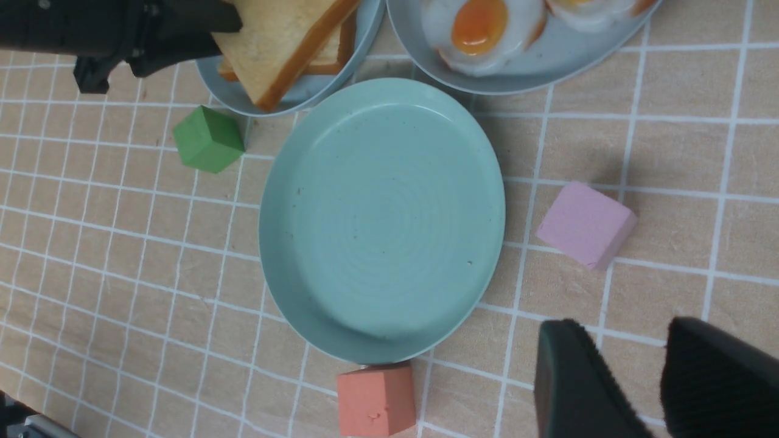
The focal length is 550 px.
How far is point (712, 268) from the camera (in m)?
0.28
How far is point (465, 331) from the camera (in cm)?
33.8
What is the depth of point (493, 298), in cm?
33.2
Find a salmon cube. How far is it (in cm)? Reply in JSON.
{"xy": [377, 401], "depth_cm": 32.3}
